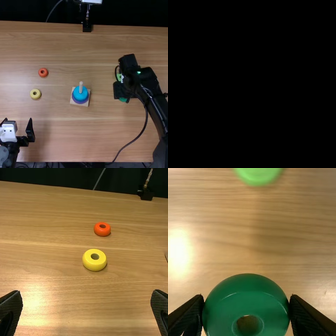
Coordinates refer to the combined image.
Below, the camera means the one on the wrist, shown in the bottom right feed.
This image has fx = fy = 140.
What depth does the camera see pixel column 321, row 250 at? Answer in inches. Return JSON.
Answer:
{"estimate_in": 7.3}
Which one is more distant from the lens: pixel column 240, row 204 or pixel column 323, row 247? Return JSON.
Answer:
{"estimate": "pixel column 323, row 247"}
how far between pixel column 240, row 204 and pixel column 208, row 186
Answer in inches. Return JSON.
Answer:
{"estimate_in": 1.6}
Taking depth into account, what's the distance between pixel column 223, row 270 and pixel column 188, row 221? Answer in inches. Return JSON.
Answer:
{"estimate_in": 3.0}
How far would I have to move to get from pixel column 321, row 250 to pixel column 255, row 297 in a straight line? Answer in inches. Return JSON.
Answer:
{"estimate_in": 5.8}
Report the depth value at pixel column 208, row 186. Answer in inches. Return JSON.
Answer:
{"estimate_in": 5.9}
